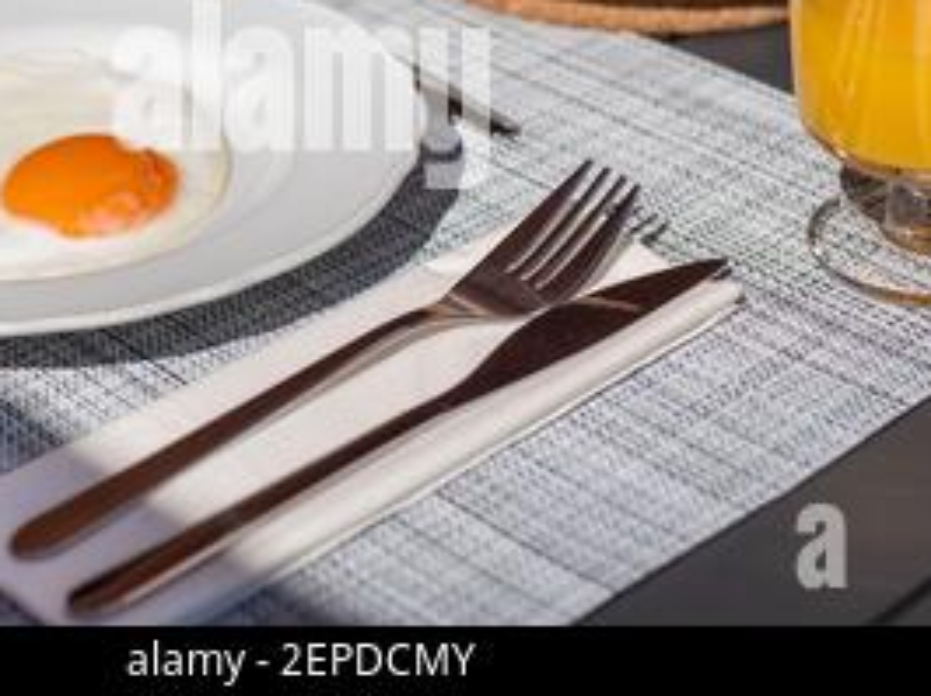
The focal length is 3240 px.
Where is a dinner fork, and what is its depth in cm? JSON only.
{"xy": [467, 302], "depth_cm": 88.5}
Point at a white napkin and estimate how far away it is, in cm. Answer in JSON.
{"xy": [295, 445], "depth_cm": 83.5}
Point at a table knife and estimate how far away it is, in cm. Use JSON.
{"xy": [474, 386], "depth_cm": 85.2}
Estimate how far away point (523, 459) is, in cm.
84.4
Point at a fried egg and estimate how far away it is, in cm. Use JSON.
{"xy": [29, 176], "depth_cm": 93.7}
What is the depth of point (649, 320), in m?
0.884
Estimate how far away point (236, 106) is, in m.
0.988
